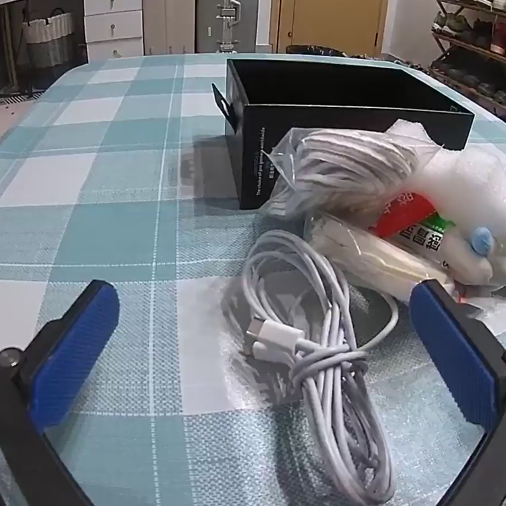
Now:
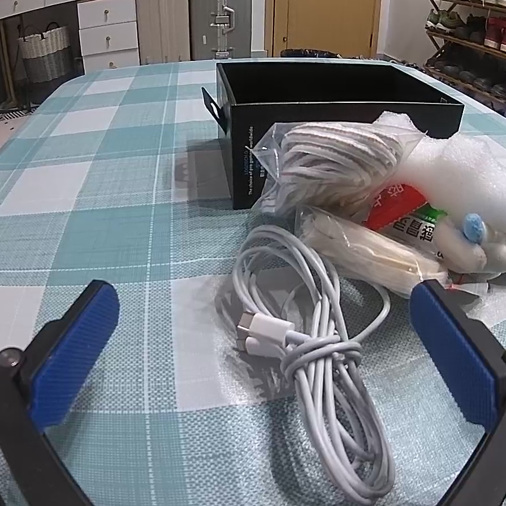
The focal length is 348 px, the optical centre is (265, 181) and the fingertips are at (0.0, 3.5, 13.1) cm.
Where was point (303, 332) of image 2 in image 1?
[312, 339]
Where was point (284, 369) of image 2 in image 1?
[292, 376]
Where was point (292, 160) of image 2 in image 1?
[308, 167]
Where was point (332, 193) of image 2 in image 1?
[344, 199]
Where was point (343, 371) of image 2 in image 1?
[350, 380]
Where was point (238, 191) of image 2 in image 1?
[246, 191]
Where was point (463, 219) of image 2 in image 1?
[472, 232]
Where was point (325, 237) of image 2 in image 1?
[335, 244]
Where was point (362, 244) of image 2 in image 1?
[373, 253]
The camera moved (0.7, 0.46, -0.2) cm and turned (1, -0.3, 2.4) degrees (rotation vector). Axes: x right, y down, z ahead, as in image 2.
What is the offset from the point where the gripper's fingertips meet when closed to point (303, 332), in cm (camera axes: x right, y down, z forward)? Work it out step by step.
In image 1: (312, 339)
Lens distortion: too large to triangulate
Estimated depth ≈ 15.2 cm
Right of the camera ≈ 1.8 cm
Down from the camera ≈ 7.1 cm
From the fingertips = (right, down, depth) - fingertips = (1.8, 7.1, 15.2) - (0.0, 3.5, 13.1) = (1.8, 3.6, 2.1) cm
Is that point where the fingertips would close? no
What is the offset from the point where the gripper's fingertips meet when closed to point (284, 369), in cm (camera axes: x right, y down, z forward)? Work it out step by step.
In image 1: (292, 376)
Lens distortion: too large to triangulate
Estimated depth ≈ 11.5 cm
Right of the camera ≈ 0.7 cm
Down from the camera ≈ 6.9 cm
From the fingertips = (right, down, depth) - fingertips = (0.7, 6.9, 11.5) - (0.0, 3.5, 13.1) = (0.7, 3.4, -1.6) cm
Is that point where the fingertips would close? no
